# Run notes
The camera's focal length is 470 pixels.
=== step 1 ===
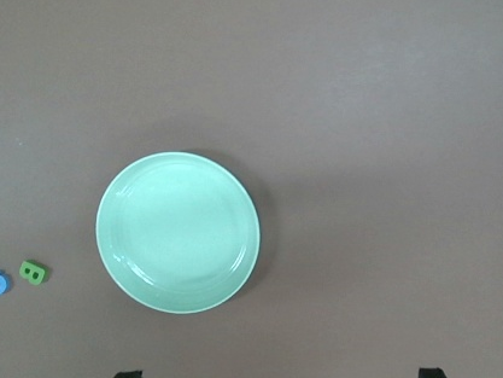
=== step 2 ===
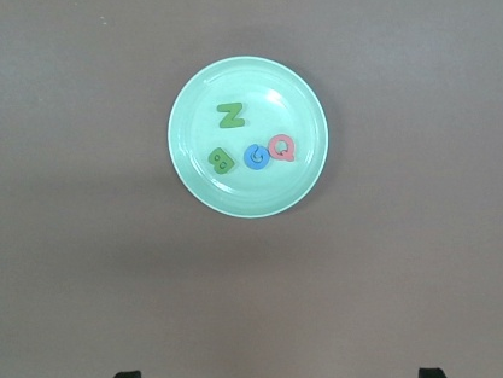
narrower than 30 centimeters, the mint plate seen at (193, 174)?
yes

